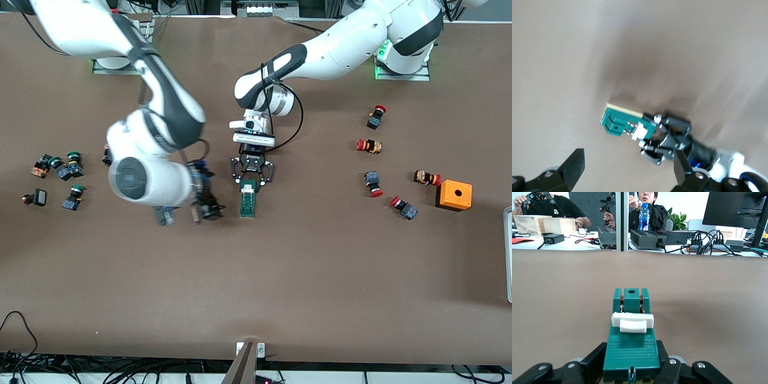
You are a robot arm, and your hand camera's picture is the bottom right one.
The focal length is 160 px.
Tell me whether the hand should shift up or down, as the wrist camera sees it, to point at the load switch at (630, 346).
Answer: In the wrist camera image, pointing straight at the load switch at (630, 346) requires the gripper to move up.
